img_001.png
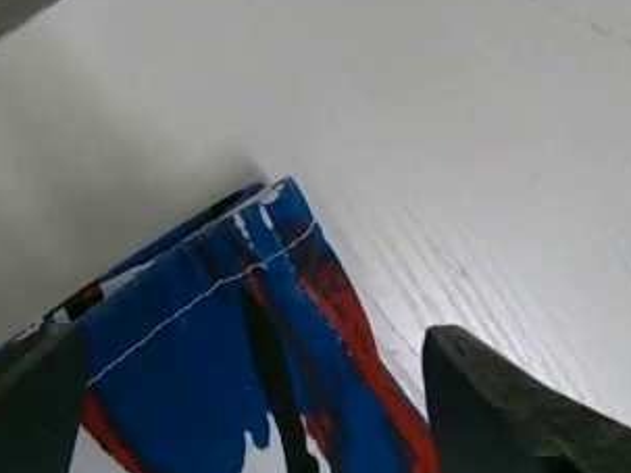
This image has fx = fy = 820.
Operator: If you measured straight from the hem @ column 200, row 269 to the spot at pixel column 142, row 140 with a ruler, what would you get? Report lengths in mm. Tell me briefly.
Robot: About 38mm.
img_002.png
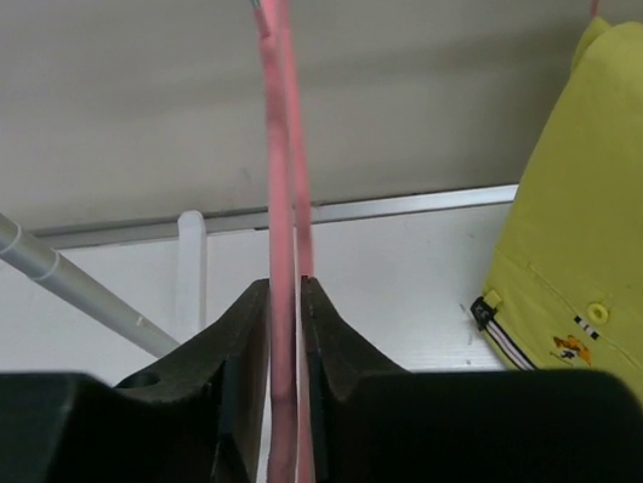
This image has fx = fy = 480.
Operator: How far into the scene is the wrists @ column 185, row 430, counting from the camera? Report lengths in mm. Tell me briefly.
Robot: Close to 49mm.
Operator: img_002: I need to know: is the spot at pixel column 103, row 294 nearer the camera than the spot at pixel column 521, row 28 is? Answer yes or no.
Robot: yes
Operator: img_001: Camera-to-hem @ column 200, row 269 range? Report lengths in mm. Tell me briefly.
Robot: It's roughly 208mm from the lens.
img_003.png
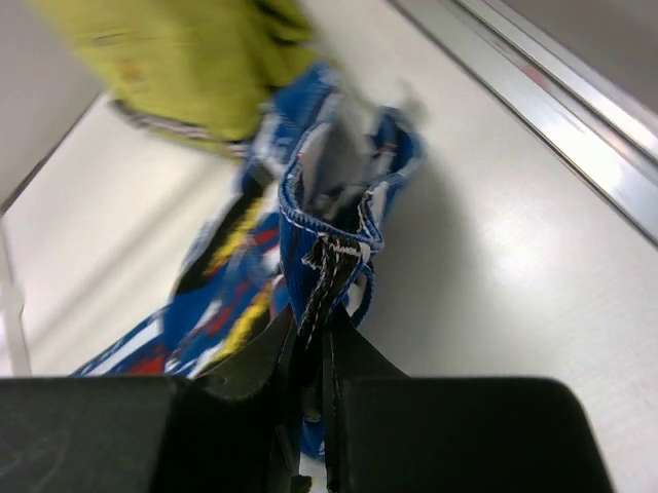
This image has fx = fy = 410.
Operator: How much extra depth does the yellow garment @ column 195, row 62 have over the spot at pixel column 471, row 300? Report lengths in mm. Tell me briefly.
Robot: Approximately 45mm.
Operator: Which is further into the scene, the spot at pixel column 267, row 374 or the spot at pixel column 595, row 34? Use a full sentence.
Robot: The more distant is the spot at pixel column 595, row 34.
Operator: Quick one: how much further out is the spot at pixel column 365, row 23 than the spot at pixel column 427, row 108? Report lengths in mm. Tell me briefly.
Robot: Estimated 50mm.
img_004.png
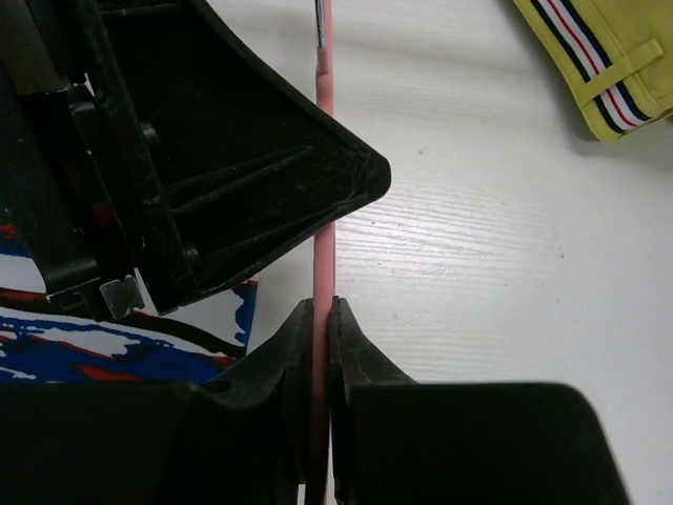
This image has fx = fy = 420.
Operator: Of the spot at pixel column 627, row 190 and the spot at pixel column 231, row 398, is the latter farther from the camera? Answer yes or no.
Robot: no
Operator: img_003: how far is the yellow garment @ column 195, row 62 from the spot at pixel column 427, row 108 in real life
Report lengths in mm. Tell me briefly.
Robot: Roughly 171mm.
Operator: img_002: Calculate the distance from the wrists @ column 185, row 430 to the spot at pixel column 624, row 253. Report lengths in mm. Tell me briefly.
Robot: approx 332mm
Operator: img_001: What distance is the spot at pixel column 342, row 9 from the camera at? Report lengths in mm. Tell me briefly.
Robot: 222mm, roughly.
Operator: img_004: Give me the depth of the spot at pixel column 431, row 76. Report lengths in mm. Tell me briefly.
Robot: Depth: 316mm.
